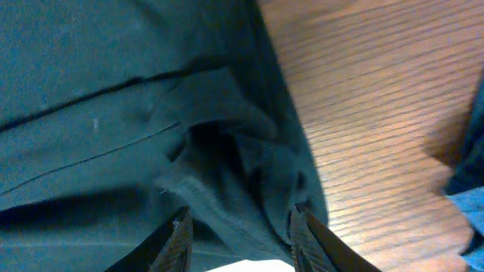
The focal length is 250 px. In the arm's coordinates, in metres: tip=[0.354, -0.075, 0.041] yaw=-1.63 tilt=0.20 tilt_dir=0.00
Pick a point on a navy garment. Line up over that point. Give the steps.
Navy garment: at (464, 189)
Going straight down, the gripper lands at: (240, 176)
Gap right in the picture ≈ 0.113 m
Gap up in the picture ≈ 0.002 m
Picture right, in the arm's axes = (cos(yaw), sin(yaw)) = (cos(-1.63), sin(-1.63)) = (-0.059, -0.998)
Picture up, in the arm's axes = (-sin(yaw), cos(yaw)) = (0.998, -0.059)
Move = gap right * picture right + gap up * picture up = 0.113 * (-0.059, -0.998) + 0.002 * (0.998, -0.059) = (-0.005, -0.113) m
New position = tip + move = (0.354, -0.075) + (-0.005, -0.113) = (0.349, -0.188) m
Distance to move = sqrt((-0.005)^2 + (-0.113)^2) = 0.113 m
Already lined up (within 0.02 m)? 0.113 >= 0.02, so no
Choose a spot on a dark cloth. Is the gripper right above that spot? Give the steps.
Dark cloth: at (150, 128)
Going straight down, the gripper lands at: (240, 176)
Gap right in the picture ≈ -0.053 m
Gap up in the picture ≈ 0.027 m
Picture right, in the arm's axes = (cos(yaw), sin(yaw)) = (cos(-1.63), sin(-1.63)) = (-0.059, -0.998)
Picture up, in the arm's axes = (-sin(yaw), cos(yaw)) = (0.998, -0.059)
Move = gap right * picture right + gap up * picture up = -0.053 * (-0.059, -0.998) + 0.027 * (0.998, -0.059) = (0.030, 0.051) m
New position = tip + move = (0.354, -0.075) + (0.030, 0.051) = (0.384, -0.024) m
Distance to move = sqrt(0.030^2 + 0.051^2) = 0.059 m
Lined up (within 0.02 m)? 0.059 >= 0.02, so no
